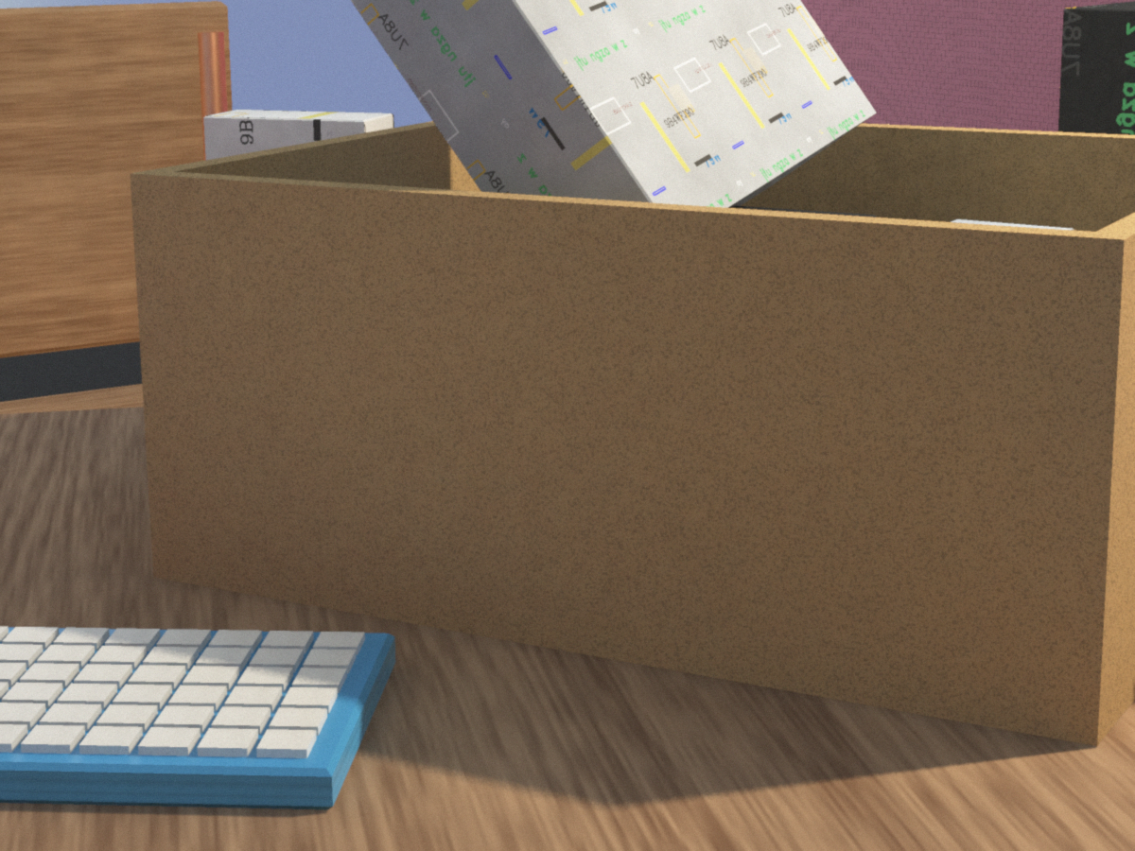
Of point (1023, 51) and point (200, 644), the more remote from the camera is point (1023, 51).
Point (200, 644) and point (622, 63) sit about 0.272m from each other.
Measured from the camera, point (37, 115) is 2.108m away.
Along the camera's viewing axis, point (932, 620) is 0.731m out.
